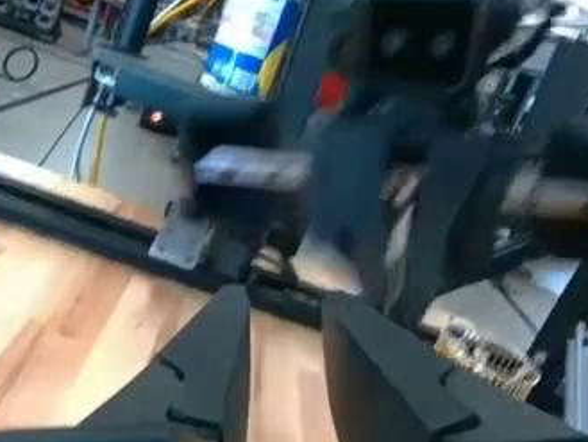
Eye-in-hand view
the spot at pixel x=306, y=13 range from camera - 22.0 in.
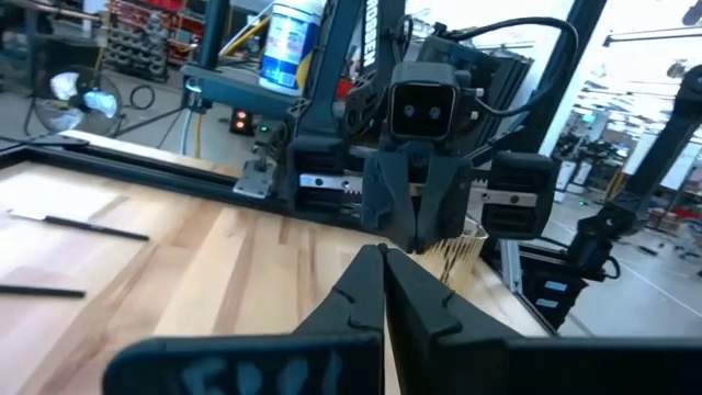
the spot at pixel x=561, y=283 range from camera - 26.4 in.
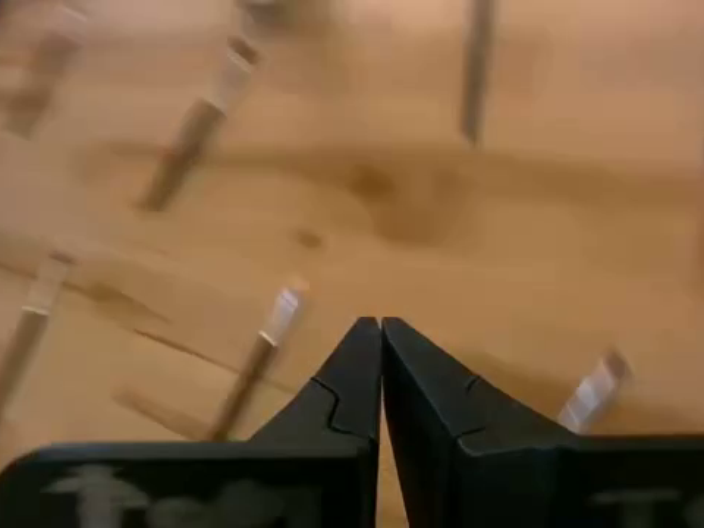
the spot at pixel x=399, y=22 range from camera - 11.5 in.
